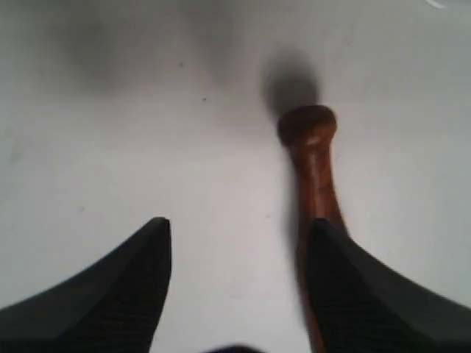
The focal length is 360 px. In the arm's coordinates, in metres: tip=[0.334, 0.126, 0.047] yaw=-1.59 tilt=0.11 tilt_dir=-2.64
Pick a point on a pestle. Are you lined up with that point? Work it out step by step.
Pestle: at (313, 173)
Spot straight below the gripper: (230, 177)
Gap right in the image ~ 0.035 m
Gap up in the image ~ 0.010 m
Image right, in the arm's axes = (cos(yaw), sin(yaw)) = (cos(-1.59), sin(-1.59)) = (-0.019, -1.000)
Image up, in the arm's axes = (-sin(yaw), cos(yaw)) = (1.000, -0.019)
Move = gap right * image right + gap up * image up = 0.035 * (-0.019, -1.000) + 0.010 * (1.000, -0.019) = (0.009, -0.035) m
New position = tip + move = (0.334, 0.126) + (0.009, -0.035) = (0.343, 0.091) m
Distance to move = sqrt(0.009**2 + (-0.035)**2) = 0.036 m
Lined up (within 0.02 m)? 0.036 >= 0.02, so no
